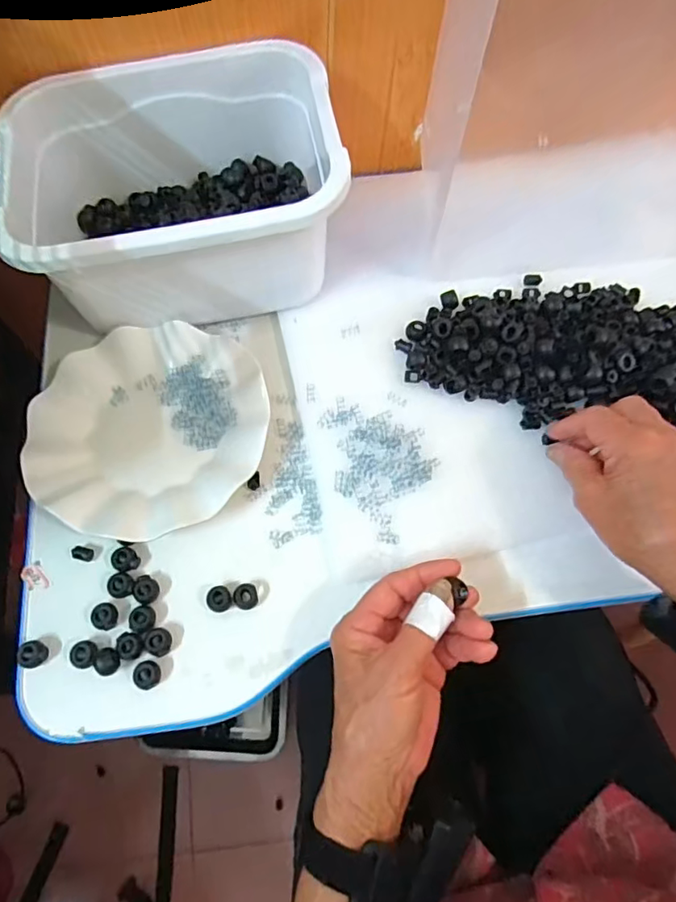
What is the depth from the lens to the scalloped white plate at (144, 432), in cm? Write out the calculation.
Edges: (27, 429), (269, 429)
Real size across the view ≈ 18.7 cm
Size in the image = 269 - 27 = 242 px
Focal length ≈ 540 px
Depth = focal length · real size / size in the image = 540 · 18.7 / 242 = 41.7 cm
